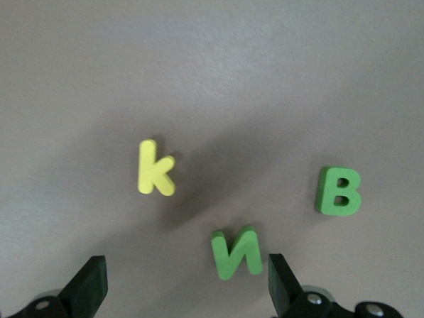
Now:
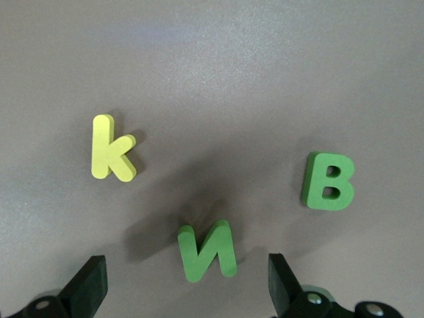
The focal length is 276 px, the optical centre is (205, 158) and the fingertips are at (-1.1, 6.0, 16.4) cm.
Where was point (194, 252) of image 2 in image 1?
[225, 254]
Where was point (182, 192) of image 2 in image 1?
[214, 203]
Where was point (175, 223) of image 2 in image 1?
[208, 230]
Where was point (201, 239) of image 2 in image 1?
[231, 243]
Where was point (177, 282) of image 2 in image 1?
[210, 280]
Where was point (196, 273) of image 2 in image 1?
[227, 272]
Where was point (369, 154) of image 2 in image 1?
[373, 166]
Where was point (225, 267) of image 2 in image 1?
[252, 267]
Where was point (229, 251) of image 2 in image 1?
[255, 252]
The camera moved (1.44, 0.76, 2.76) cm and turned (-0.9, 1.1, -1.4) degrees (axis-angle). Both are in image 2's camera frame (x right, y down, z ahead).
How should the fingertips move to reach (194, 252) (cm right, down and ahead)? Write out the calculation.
Match in image 1: (225, 254)
Lens distortion: small
Without the rotation = (225, 254) rotated by (0.9, -1.1, 1.4) degrees = (217, 249)
Parallax in x = 217 - 194 = 23 px
Pixels from centre = 217 - 205 = 12 px
Depth = (focal length · move right - pixels from centre · move ahead) / parallax = (276 · 1.44 - 12 · 2.76) / 23 = (397.44 - 33.12) / 23 = 364.32 / 23 = 15.8 cm
Right of the camera = (x - centre x) · depth / focal length = (194 - 205) · 15.8 / 276 = -0.6 cm
Down from the camera = (y - centre y) · depth / focal length = (252 - 158) · 15.8 / 276 = 5.4 cm
From the fingertips = (right, down, depth) - fingertips = (-0.6, 5.4, 15.8) - (-1.1, 6.0, 16.4) = (0.5, -0.6, -0.6) cm
Is that point where the fingertips would close? yes
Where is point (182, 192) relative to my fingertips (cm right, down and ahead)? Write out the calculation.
Match in image 1: (214, 203)
Lens distortion: small
Without the rotation = (214, 203) rotated by (0.9, -1.1, 1.4) degrees = (208, 199)
Parallax in x = 208 - 182 = 26 px
Pixels from centre = 208 - 205 = 3 px
Depth = (focal length · move right - pixels from centre · move ahead) / parallax = (276 · 1.44 - 3 · 2.76) / 26 = (397.44 - 8.28) / 26 = 389.16 / 26 = 15.0 cm
Right of the camera = (x - centre x) · depth / focal length = (182 - 205) · 15.0 / 276 = -1.2 cm
Down from the camera = (y - centre y) · depth / focal length = (192 - 158) · 15.0 / 276 = 1.8 cm
From the fingertips = (right, down, depth) - fingertips = (-1.2, 1.8, 15.0) - (-1.1, 6.0, 16.4) = (-0.1, -4.2, -1.4) cm
Is that point where the fingertips would close? no
